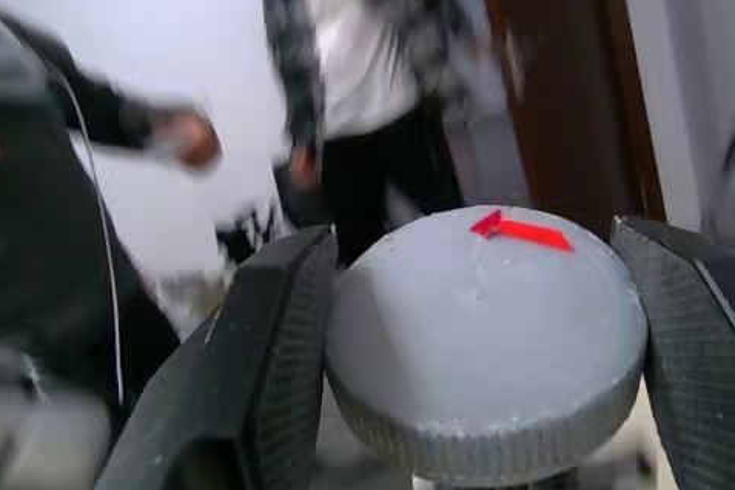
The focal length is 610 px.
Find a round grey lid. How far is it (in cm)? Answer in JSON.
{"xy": [486, 356], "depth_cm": 8.3}
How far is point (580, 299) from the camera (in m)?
0.09
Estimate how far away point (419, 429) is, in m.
0.08
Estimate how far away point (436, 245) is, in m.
0.10
